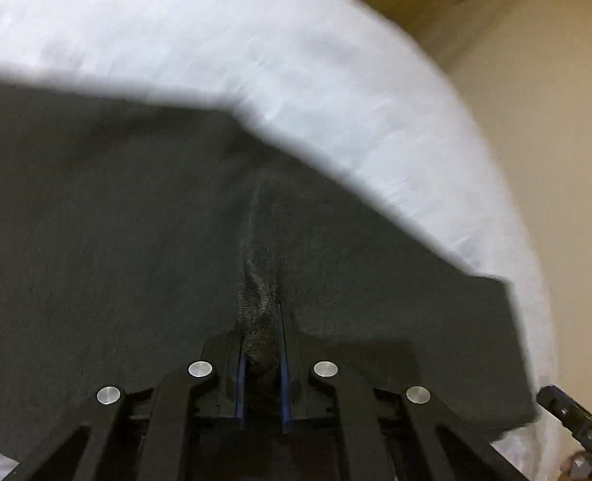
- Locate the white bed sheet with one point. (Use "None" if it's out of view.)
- (216, 34)
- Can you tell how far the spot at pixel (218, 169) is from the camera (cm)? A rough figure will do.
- 17cm.
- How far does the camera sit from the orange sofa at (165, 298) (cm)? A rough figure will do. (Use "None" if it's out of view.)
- None
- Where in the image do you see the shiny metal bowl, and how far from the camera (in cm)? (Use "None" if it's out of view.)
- None
